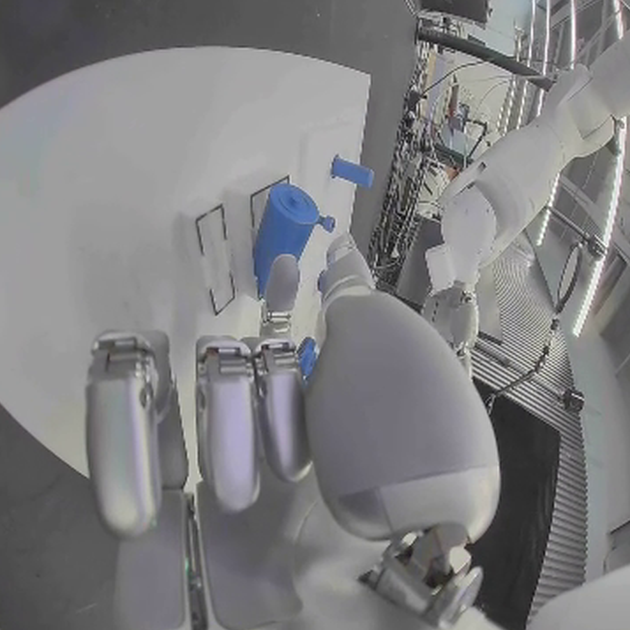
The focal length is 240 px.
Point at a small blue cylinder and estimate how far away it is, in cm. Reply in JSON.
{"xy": [290, 217], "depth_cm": 13.5}
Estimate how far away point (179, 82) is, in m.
0.077
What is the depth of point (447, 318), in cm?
32.7
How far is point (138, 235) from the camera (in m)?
0.088
